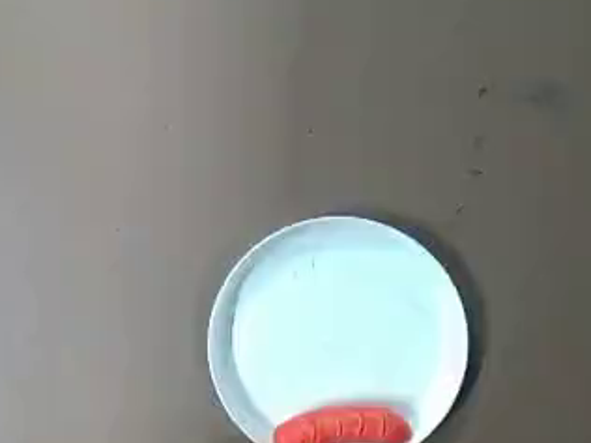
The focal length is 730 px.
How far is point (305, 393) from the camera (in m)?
0.536
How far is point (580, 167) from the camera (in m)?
0.502
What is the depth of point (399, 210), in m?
0.516
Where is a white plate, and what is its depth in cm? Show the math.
Pixel: (337, 311)
Edges: (208, 343), (468, 343)
Span in the image = 468 - 208 = 260 px
Actual span ≈ 18.4 cm
Distance from the camera = focal length · actual span / span in the image = 730 · 18.4 / 260 = 51.7 cm
